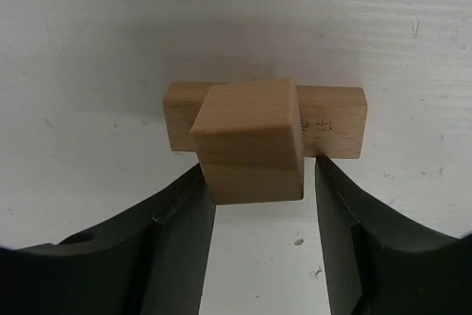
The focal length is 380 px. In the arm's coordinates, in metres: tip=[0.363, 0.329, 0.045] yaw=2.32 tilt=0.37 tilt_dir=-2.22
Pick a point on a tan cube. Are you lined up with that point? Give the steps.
Tan cube: at (245, 132)
Spot straight below the gripper: (268, 144)
Gap right in the image ≈ -0.002 m
Gap up in the image ≈ 0.033 m
Image right, in the arm's axes = (cos(yaw), sin(yaw)) = (cos(2.32), sin(2.32)) = (-0.681, 0.732)
Image up, in the arm's axes = (-sin(yaw), cos(yaw)) = (-0.732, -0.681)
Move = gap right · image right + gap up · image up = -0.002 · (-0.681, 0.732) + 0.033 · (-0.732, -0.681) = (-0.023, -0.024) m
New position = tip + move = (0.363, 0.329) + (-0.023, -0.024) = (0.340, 0.305) m
Distance to move = √((-0.023)² + (-0.024)²) = 0.033 m
Lined up (within 0.02 m)? 0.033 ≥ 0.02, so no
